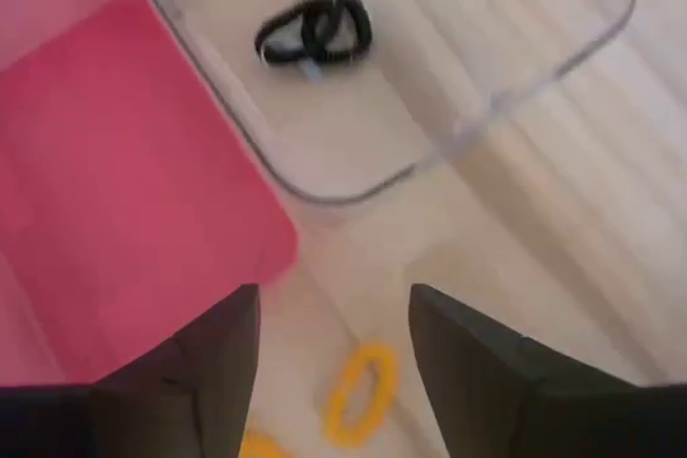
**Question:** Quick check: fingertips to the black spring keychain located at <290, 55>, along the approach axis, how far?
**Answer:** Depth-wise, along the approach, the black spring keychain located at <290, 55> lies in front of the fingers by 20.1 centimetres.

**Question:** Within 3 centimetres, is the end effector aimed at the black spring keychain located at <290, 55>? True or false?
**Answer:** false

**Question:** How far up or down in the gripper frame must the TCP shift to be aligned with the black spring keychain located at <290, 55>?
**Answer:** The TCP, moving up or down in the gripper's frame to center on the black spring keychain located at <290, 55>, needs to go 7.0 centimetres up.

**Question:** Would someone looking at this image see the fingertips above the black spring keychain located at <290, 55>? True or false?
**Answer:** False.

